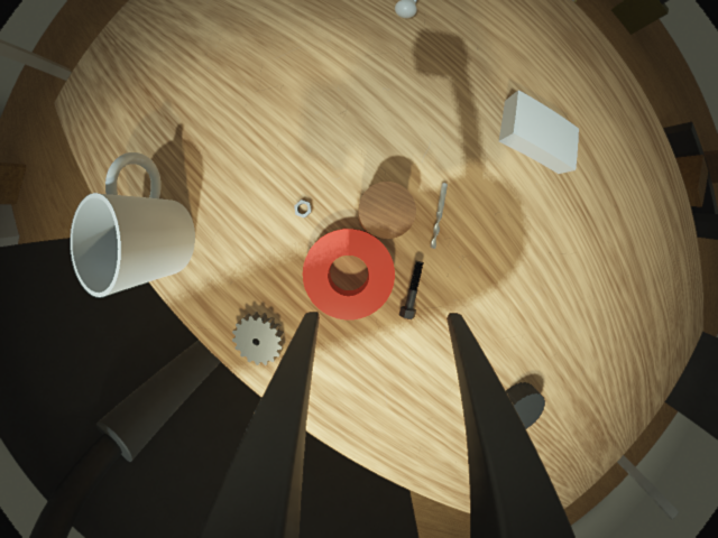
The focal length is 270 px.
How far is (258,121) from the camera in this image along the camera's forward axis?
202 mm

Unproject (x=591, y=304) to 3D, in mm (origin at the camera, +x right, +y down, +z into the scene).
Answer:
(278, 42, 233)

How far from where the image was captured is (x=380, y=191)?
16.3 centimetres

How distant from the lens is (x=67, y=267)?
0.377 metres

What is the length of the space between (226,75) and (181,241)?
0.168 metres

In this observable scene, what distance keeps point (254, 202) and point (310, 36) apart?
175 millimetres

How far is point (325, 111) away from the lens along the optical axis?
0.202m

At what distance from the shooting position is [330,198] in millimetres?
214

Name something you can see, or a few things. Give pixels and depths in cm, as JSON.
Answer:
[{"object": "nut", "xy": [297, 206], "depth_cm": 20.9}, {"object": "cylinder", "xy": [387, 210], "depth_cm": 16.4}, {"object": "block", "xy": [539, 132], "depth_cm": 17.9}, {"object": "mug", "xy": [140, 234], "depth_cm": 14.3}, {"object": "bolt", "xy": [412, 291], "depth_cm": 21.7}, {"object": "gear", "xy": [264, 333], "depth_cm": 21.7}]

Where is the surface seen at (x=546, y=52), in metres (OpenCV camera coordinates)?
(0.222, -0.257, 0.185)

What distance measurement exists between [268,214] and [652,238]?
0.509 meters

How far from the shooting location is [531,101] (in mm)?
174

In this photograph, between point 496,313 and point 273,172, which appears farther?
point 496,313

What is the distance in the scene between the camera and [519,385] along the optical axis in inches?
9.53

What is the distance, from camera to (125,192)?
0.680ft

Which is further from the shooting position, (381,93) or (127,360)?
(127,360)

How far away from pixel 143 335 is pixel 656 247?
104.0 cm
